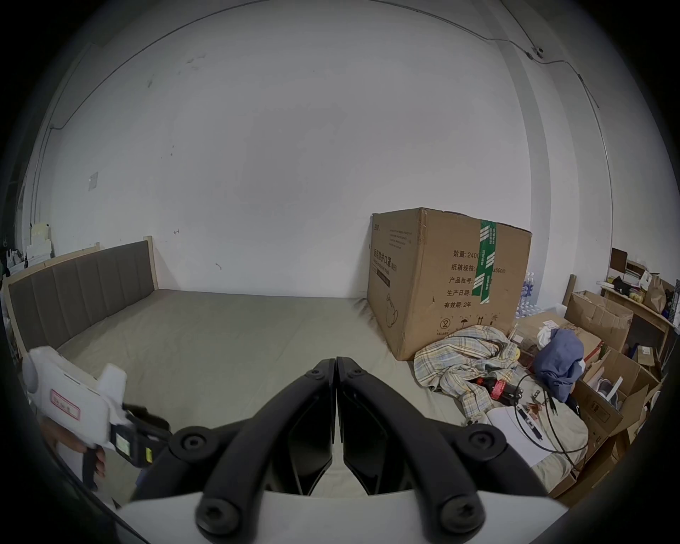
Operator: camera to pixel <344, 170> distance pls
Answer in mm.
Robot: Estimated at 1030 mm.
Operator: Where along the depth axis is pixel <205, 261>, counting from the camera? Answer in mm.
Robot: That's 1090 mm.
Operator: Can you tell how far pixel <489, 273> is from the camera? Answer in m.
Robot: 0.565 m or so.
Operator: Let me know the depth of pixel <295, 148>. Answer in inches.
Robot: That's 38.4 in.
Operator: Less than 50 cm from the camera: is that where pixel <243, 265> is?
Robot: No
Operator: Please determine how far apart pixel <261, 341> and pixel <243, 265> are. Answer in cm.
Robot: Around 60.1 cm.
